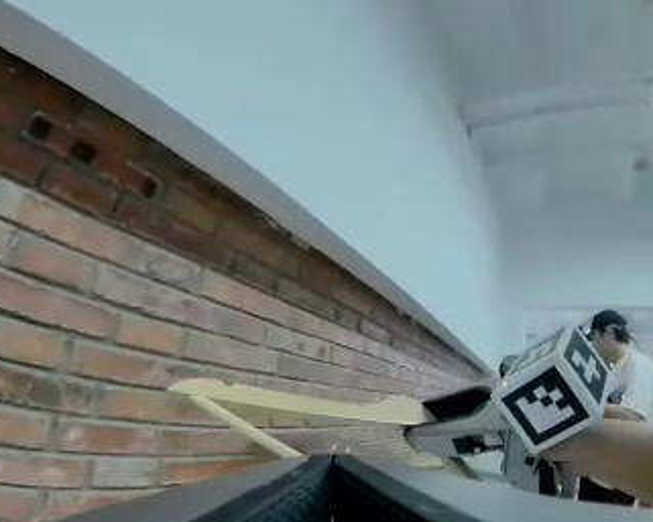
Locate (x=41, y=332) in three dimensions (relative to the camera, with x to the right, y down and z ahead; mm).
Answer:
(-390, 84, 324)

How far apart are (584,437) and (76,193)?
67.3 centimetres

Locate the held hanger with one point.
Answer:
(285, 407)

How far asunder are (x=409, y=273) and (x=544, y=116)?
62.75 inches

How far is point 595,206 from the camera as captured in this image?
8.517ft

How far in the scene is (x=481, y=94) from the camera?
5.643ft

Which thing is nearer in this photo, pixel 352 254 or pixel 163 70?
pixel 163 70

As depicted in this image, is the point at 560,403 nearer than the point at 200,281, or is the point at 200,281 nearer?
the point at 560,403

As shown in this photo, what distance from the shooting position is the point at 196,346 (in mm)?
516

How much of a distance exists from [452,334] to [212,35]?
1368mm

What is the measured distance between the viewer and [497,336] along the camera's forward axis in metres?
2.500

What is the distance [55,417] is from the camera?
0.313 meters

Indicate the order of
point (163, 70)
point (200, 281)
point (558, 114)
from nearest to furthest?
point (163, 70), point (200, 281), point (558, 114)

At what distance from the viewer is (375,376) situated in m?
1.006

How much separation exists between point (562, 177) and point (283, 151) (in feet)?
9.628

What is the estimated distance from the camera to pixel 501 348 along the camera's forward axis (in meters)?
2.700

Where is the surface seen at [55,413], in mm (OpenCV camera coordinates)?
(-384, 200, 315)

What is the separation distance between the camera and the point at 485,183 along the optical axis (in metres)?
2.304
